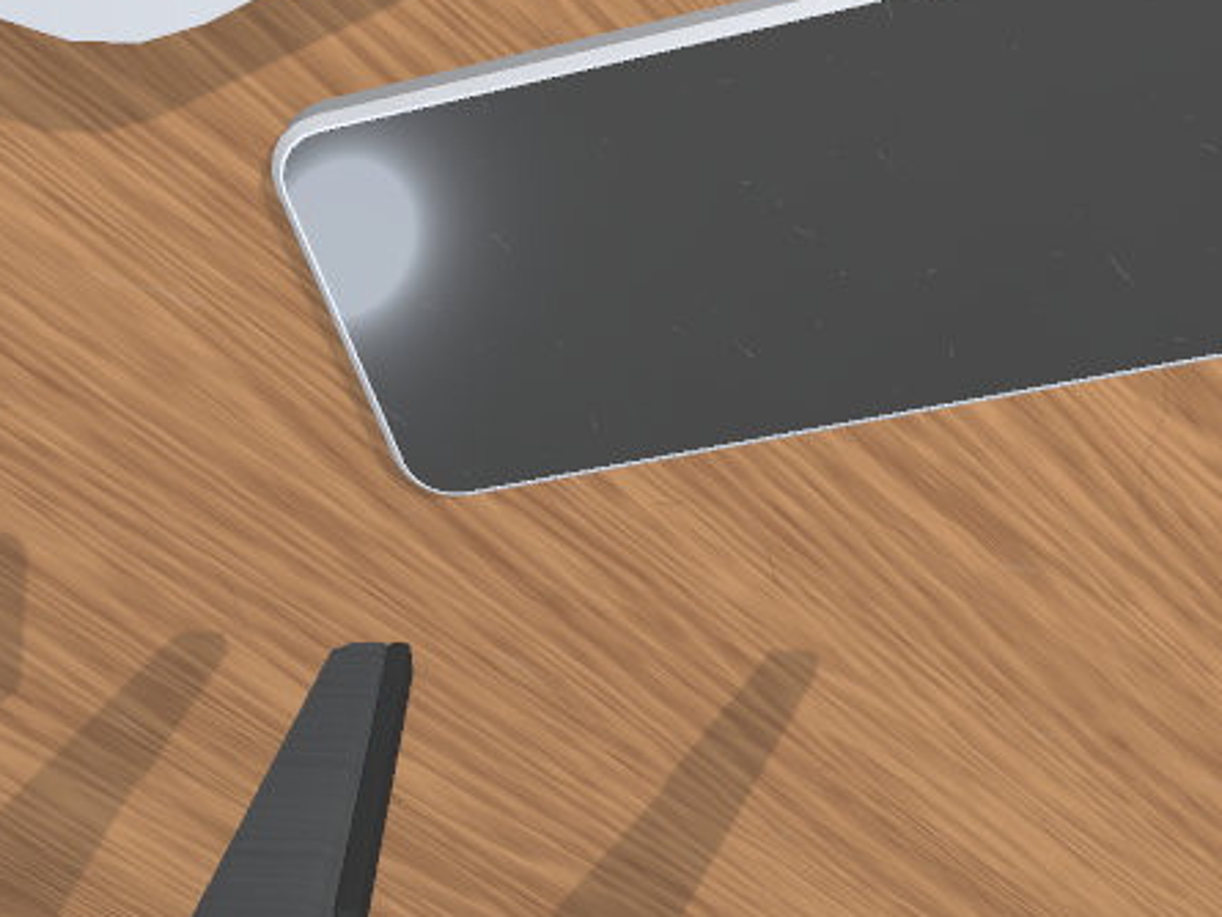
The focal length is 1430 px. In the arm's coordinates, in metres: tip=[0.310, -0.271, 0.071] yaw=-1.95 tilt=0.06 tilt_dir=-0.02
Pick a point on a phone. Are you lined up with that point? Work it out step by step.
Phone: at (838, 199)
Going straight down, the gripper lands at: (799, 312)
Offset right in the picture ≈ 0.003 m
Offset up in the picture ≈ 0.019 m
Picture right, in the arm's axes = (cos(yaw), sin(yaw)) = (cos(-1.95), sin(-1.95)) = (-0.370, -0.929)
Picture up, in the arm's axes = (-sin(yaw), cos(yaw)) = (0.929, -0.370)
Move = offset right × picture right + offset up × picture up = 0.003 × (-0.370, -0.929) + 0.019 × (0.929, -0.370) = (0.017, -0.010) m
Target = tip + move = (0.310, -0.271) + (0.017, -0.010) = (0.327, -0.281) m
Length of the move = √(0.017² + (-0.010)²) = 0.01972 m
Lined up (within 0.02 m)? 0.01972 < 0.02, so yes
